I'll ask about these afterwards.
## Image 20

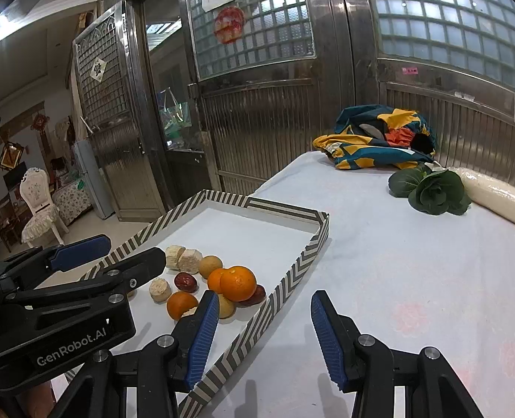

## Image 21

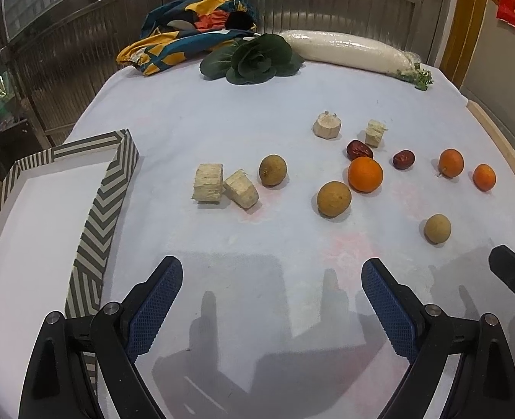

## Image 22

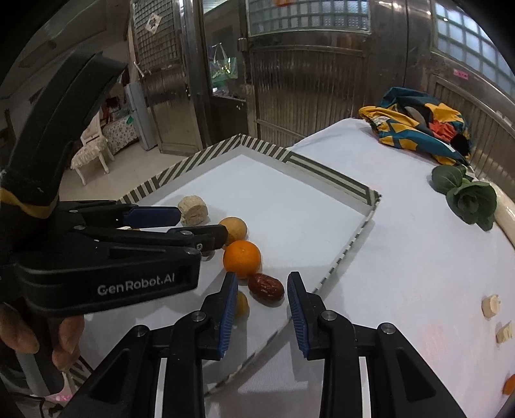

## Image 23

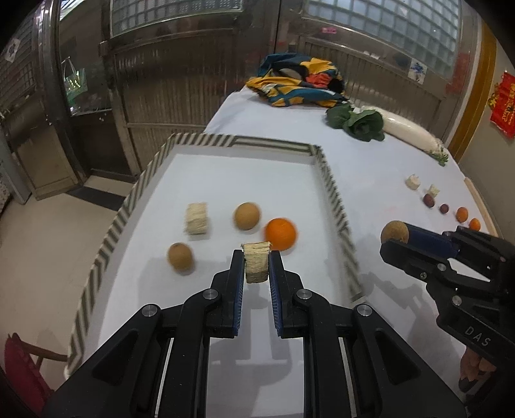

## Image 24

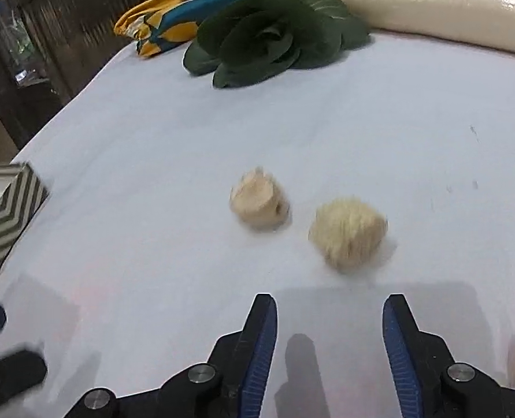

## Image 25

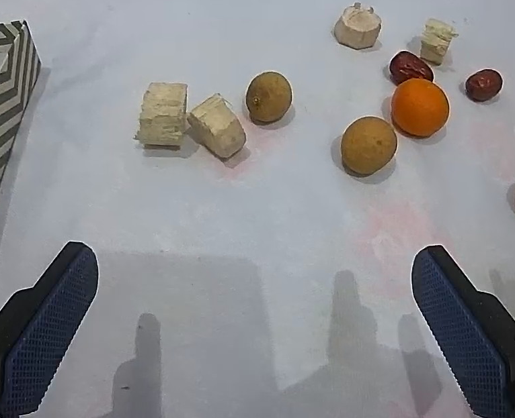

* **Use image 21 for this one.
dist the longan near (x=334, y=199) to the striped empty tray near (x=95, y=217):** 18.1 cm.
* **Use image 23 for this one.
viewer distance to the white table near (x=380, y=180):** 29.7 cm.
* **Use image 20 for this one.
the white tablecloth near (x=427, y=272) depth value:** 21.1 cm.
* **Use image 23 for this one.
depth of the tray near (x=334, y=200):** 20.9 cm.
